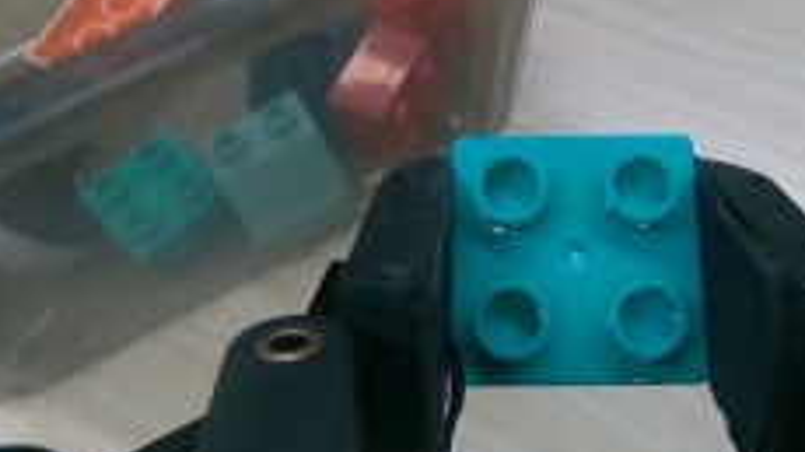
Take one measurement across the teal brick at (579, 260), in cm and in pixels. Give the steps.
True size ≈ 3.0 cm
Endpoints: (579, 138), (579, 383)
Size in the image = 383 - 138 = 245 px
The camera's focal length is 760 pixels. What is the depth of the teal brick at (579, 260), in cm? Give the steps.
Depth = focal length * true size / size in the image = 760 * 3.0 / 245 = 9.3 cm
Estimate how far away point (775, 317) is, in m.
0.07
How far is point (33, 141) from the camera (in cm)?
11.8
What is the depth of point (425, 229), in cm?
8.2
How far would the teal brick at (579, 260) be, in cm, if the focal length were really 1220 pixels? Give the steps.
Depth = focal length * true size / size in the image = 1220 * 3.0 / 245 = 14.9 cm
